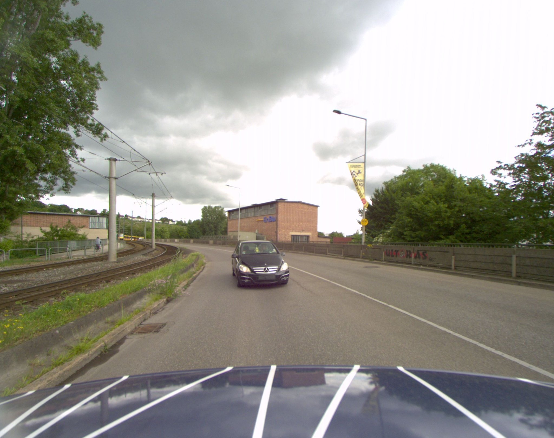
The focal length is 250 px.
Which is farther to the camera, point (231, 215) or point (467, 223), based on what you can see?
point (231, 215)

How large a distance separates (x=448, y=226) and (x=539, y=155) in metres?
5.86

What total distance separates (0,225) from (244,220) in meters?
44.5

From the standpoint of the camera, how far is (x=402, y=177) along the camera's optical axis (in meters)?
32.6

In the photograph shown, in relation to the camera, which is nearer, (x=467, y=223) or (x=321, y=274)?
(x=321, y=274)

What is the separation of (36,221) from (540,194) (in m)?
61.5

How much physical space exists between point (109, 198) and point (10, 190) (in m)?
6.10

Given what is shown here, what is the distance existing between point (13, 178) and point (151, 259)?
9.57 meters

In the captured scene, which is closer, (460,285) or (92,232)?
(460,285)

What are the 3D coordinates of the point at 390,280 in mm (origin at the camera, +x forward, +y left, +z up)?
(9200, -4296, -2360)

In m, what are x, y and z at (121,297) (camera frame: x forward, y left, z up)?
(5.86, 3.82, -1.95)

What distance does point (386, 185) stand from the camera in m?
28.2

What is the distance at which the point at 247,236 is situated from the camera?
47.4 metres

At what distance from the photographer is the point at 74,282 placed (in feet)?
30.7

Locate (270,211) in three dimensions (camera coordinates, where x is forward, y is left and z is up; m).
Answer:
(50.46, 1.36, 1.32)

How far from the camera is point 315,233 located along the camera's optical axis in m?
53.4

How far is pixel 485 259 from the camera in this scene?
338 inches

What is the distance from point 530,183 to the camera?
13.6m

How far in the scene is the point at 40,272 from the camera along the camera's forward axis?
37.5ft

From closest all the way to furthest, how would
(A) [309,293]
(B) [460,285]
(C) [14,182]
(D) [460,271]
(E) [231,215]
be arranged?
(A) [309,293], (B) [460,285], (D) [460,271], (C) [14,182], (E) [231,215]

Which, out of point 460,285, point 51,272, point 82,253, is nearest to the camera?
point 460,285

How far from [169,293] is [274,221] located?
42.7 m

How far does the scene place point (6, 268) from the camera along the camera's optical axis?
41.1ft
